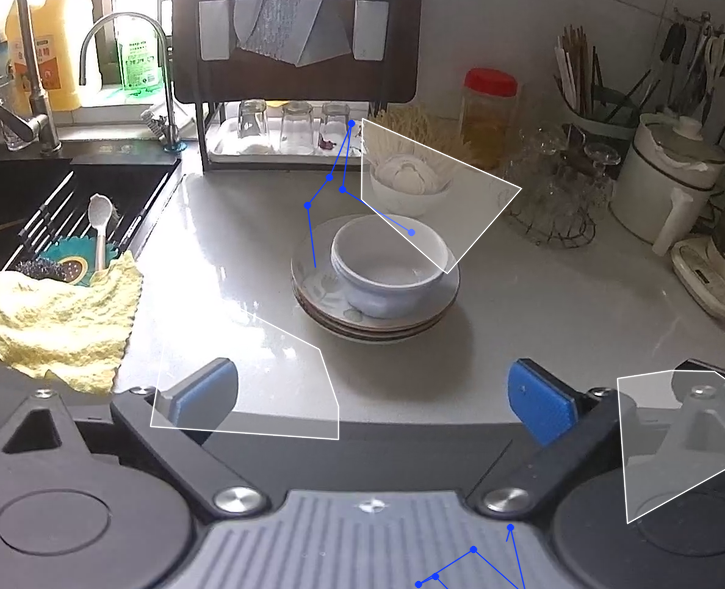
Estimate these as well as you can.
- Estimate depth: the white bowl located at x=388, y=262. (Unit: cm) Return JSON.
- {"result_cm": 53.9}
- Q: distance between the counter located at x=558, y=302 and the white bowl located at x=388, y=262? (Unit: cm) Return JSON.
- {"result_cm": 22.9}
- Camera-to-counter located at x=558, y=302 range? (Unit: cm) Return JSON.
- {"result_cm": 55.7}
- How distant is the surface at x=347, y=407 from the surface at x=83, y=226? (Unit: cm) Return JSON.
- {"result_cm": 60.5}
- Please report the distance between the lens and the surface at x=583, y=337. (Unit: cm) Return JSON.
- {"result_cm": 51.7}
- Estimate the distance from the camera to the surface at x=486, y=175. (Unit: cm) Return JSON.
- {"result_cm": 76.4}
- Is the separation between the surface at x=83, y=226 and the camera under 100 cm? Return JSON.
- {"result": true}
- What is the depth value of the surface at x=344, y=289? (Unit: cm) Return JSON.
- {"result_cm": 46.5}
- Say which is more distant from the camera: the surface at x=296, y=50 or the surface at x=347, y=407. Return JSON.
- {"result": "surface at x=296, y=50"}
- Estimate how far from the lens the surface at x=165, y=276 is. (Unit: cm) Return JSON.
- {"result_cm": 53.1}
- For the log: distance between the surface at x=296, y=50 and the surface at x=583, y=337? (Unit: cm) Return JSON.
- {"result_cm": 55.1}
